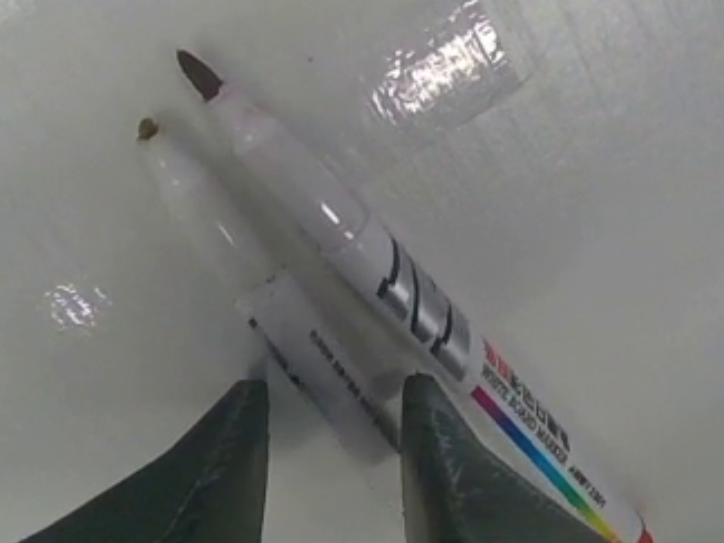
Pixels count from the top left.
3D distance between the surface at 50,155 and the surface at 378,106: 5 cm
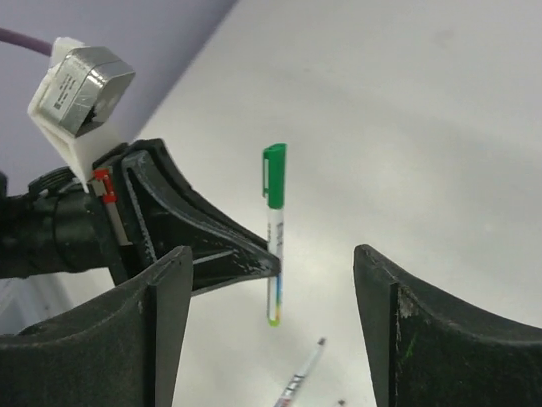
3D distance between the surface at 416,76 and the surface at 90,170: 38 cm
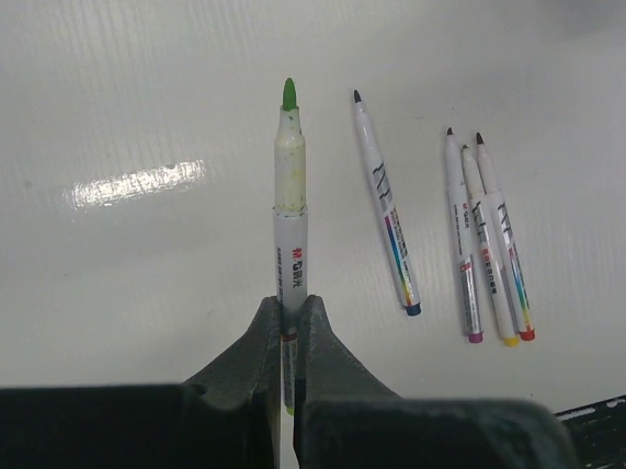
3D distance between the surface at 27,101 and the surface at 390,380: 26 cm
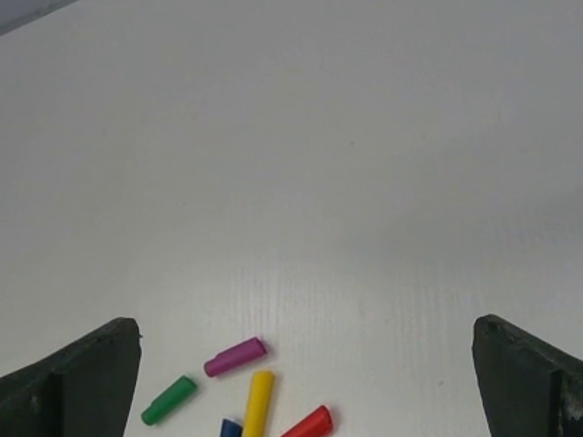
3D distance between the surface at 238,307 and the surface at 52,65: 35 cm
